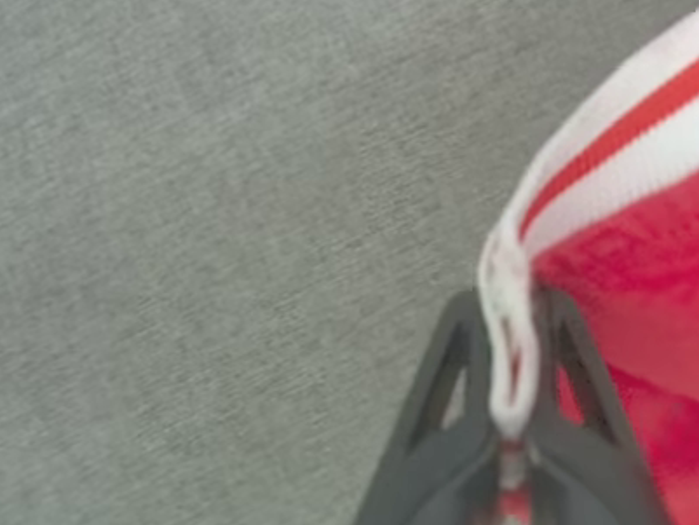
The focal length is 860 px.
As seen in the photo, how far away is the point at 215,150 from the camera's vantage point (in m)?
0.224

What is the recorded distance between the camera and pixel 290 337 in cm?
21.4

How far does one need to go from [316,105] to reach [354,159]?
0.057ft

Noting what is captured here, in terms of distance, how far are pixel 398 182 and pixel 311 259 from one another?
28mm

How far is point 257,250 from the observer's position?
218 millimetres

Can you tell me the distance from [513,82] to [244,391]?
0.097m

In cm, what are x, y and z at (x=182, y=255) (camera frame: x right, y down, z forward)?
(-4.0, -0.2, 22.4)

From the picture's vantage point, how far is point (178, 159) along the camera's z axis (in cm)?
22.7

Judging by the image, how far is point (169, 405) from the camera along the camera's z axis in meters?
0.222

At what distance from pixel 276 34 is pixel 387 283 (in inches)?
2.78

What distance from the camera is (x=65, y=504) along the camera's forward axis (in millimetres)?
229

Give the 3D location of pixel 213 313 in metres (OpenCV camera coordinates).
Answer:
(-0.032, 0.012, 0.220)

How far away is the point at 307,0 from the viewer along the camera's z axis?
0.724 ft

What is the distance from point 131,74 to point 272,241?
60 mm

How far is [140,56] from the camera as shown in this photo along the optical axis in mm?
233

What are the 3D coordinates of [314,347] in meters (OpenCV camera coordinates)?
(-0.007, 0.020, 0.212)

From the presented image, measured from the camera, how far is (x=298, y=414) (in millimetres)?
213
